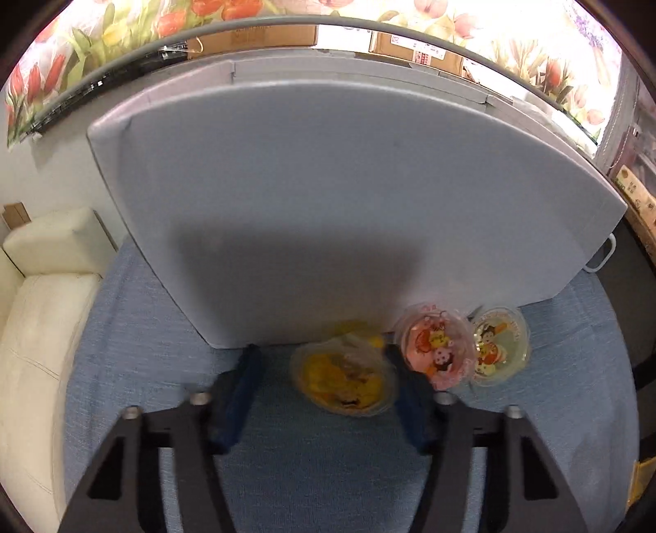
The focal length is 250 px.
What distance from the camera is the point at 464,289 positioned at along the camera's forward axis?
107mm

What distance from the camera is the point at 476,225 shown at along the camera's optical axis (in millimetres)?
72

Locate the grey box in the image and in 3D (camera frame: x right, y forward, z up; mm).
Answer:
(328, 197), at (1, 58, 21)

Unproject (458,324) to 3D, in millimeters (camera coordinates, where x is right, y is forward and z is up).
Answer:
(65, 107, -19)

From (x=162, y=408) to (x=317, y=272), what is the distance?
0.11 meters

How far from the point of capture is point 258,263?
74mm

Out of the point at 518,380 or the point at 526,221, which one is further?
the point at 518,380

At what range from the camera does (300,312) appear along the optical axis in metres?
0.10

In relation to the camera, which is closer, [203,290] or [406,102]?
[406,102]

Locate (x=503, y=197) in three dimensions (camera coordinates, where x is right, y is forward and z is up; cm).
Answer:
(5.8, 6.2, 2.7)

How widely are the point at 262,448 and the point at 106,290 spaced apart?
160mm

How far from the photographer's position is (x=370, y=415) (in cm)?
11.0

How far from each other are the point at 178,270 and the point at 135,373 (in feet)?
0.30

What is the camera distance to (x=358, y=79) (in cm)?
17.8

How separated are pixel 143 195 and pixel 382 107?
0.191 ft

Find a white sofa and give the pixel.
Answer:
[37, 320]

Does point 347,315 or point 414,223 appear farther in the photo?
point 347,315

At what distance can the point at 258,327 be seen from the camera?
109 millimetres

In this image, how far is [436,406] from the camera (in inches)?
2.90
